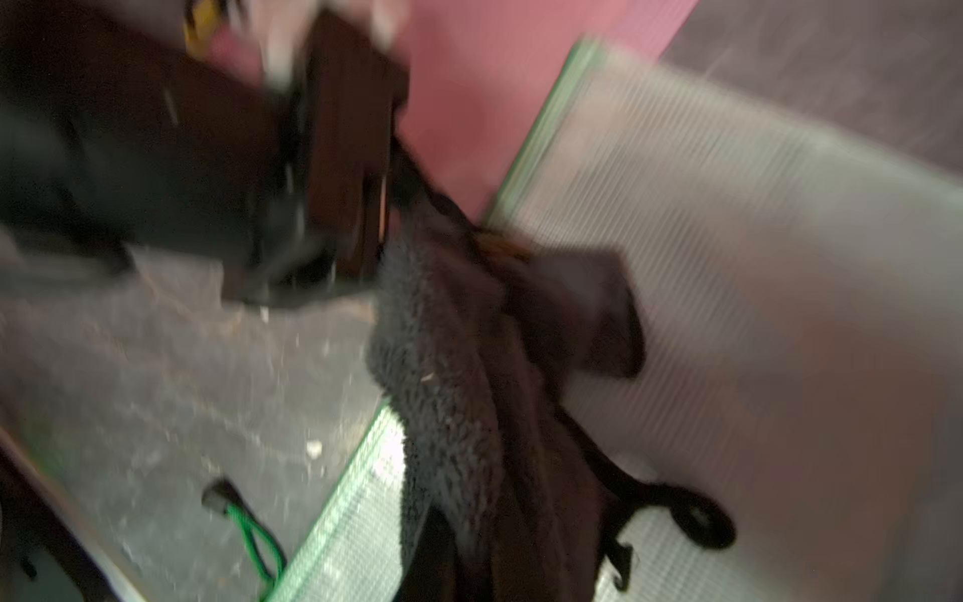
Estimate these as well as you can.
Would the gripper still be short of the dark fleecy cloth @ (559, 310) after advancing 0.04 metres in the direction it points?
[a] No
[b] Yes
b
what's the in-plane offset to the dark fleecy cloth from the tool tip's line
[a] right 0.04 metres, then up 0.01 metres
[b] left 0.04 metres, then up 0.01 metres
a
